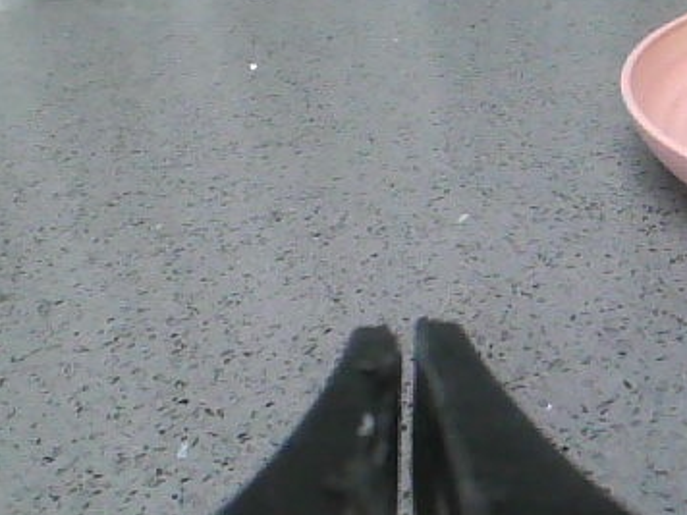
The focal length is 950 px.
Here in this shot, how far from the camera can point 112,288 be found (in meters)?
0.309

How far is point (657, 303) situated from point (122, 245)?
7.04 inches

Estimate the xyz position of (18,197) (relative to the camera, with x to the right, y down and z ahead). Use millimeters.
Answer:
(-127, -24, 382)

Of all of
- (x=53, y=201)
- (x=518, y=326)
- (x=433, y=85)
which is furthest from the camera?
(x=433, y=85)

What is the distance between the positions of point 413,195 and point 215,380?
0.106 meters

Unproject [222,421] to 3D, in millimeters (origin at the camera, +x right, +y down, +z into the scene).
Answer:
(-30, 40, 244)

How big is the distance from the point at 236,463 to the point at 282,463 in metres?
0.153

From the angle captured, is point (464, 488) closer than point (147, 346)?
Yes

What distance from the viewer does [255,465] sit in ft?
0.749

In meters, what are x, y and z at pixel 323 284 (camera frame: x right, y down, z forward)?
(-0.006, 0.008, 0.289)

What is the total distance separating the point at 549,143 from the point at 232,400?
16.2 cm

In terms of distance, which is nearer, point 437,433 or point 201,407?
point 437,433

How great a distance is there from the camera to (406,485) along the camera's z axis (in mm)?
203

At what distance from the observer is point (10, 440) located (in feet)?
0.828

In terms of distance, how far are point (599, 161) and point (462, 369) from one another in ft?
0.804

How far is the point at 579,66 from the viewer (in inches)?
15.99

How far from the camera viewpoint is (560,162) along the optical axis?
331 millimetres

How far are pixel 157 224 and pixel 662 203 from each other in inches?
6.82

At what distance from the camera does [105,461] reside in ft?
0.783

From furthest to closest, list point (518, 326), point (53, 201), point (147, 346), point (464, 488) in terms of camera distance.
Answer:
point (53, 201) → point (147, 346) → point (518, 326) → point (464, 488)

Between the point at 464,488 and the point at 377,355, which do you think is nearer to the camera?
the point at 464,488

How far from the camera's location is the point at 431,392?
0.310 ft

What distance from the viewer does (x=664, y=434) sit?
0.212 m
